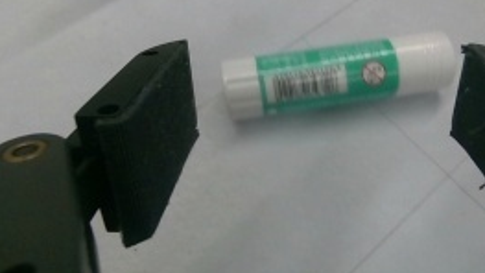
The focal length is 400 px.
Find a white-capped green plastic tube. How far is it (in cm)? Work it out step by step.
Location: (378, 69)
Endpoints: (226, 91), (454, 59)
Size in the image = √((454 - 226)² + (91 - 59)²) = 230 px
Physical size ≈ 9.5 cm
Depth = focal length · physical size / size in the image = 400 · 9.5 / 230 = 16.5 cm
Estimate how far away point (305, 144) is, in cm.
16.9
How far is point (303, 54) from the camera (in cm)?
16.3
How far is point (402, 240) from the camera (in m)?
0.15
